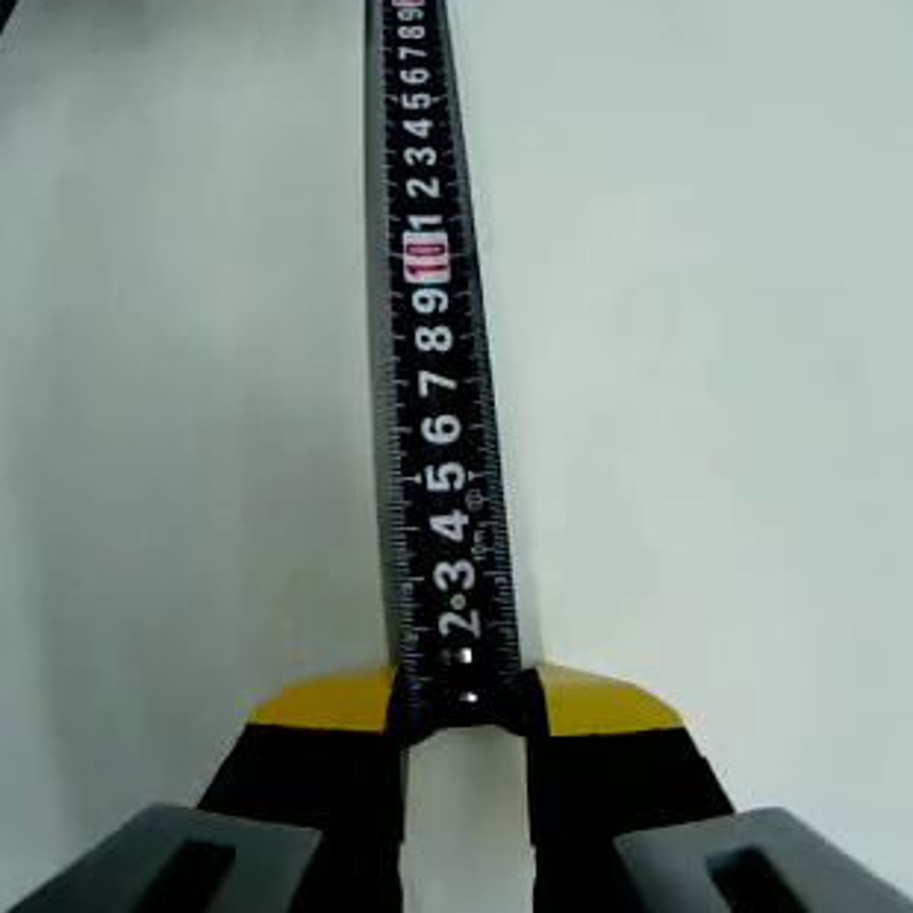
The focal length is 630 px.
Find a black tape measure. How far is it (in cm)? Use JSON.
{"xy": [446, 513], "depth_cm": 12.1}
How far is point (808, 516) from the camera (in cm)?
13.3
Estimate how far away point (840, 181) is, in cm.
16.0
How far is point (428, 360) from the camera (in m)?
0.129
